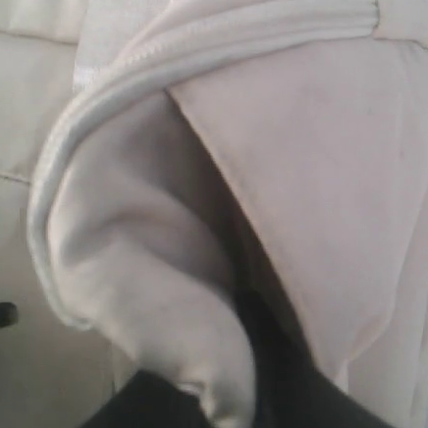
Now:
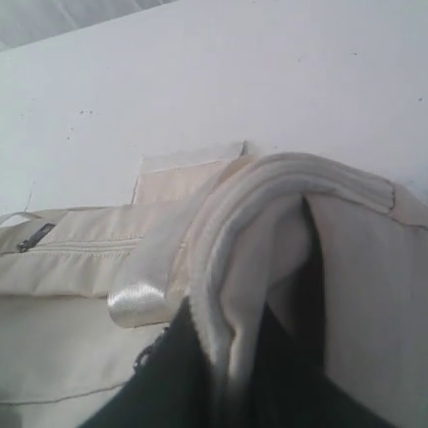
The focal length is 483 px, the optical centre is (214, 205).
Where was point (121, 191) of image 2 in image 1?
out of view
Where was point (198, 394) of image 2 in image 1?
on the gripper
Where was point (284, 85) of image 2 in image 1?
out of view
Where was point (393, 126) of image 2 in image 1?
out of view
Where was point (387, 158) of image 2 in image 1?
out of view
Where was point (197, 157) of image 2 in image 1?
out of view
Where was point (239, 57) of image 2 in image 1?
out of view
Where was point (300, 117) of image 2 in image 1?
out of view
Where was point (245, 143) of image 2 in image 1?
out of view
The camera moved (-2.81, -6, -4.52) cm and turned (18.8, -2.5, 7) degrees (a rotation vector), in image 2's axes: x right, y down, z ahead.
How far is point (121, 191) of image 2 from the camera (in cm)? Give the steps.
Match in image 1: out of view, so can't triangulate
Estimated depth: about 47.8 cm
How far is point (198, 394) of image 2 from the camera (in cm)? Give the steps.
Match in image 1: it moves with the camera, so can't triangulate
Estimated depth: about 7.6 cm
